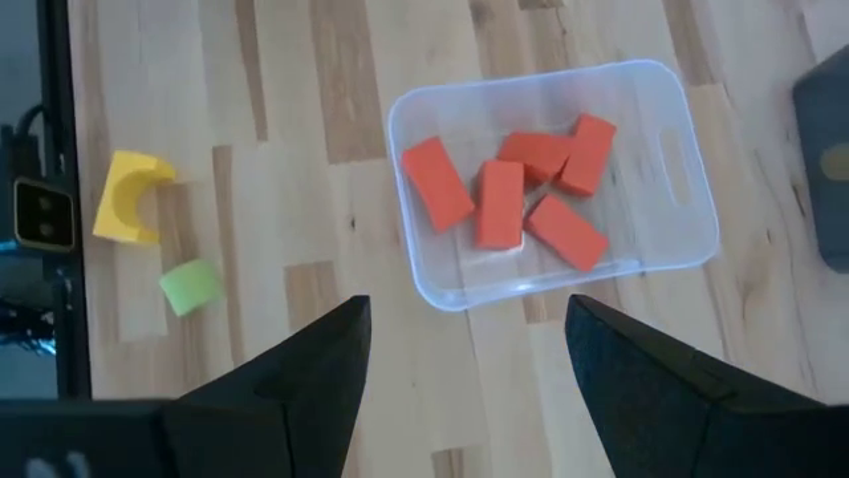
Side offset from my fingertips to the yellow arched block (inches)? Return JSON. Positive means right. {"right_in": -8.4}
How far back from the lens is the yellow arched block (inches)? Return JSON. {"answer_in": 11.7}
